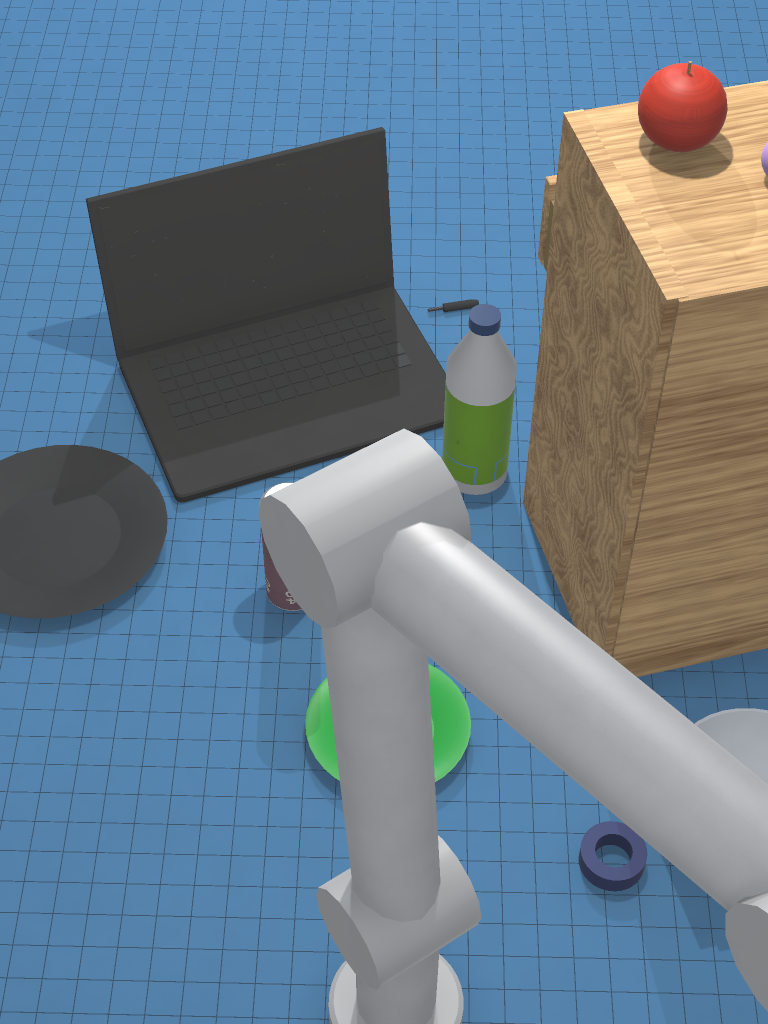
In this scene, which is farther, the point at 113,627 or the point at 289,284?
the point at 289,284

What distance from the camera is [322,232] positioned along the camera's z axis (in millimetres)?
1811

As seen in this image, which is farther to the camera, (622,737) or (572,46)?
(572,46)

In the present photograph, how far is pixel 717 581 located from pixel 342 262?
0.604 metres

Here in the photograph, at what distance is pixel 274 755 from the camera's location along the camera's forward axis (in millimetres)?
1504

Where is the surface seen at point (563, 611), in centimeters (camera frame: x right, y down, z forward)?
(17.3, 9.6, 161.0)

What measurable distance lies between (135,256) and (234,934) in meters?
0.722

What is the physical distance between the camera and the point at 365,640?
37.38 inches

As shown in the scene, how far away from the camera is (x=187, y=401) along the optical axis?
177.3cm

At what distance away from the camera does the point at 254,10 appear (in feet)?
7.438

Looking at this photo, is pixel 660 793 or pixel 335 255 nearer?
pixel 660 793

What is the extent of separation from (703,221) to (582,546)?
37.2 centimetres

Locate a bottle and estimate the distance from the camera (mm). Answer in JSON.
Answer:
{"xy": [479, 405], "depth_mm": 1606}

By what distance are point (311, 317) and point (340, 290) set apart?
46 millimetres

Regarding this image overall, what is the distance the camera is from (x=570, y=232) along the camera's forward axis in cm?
137.7

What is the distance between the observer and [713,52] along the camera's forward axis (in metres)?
2.209

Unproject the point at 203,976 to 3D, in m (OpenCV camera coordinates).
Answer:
(-0.147, 0.379, 1.367)

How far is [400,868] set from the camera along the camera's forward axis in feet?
3.645

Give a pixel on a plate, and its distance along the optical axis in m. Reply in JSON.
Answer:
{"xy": [74, 529], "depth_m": 1.668}
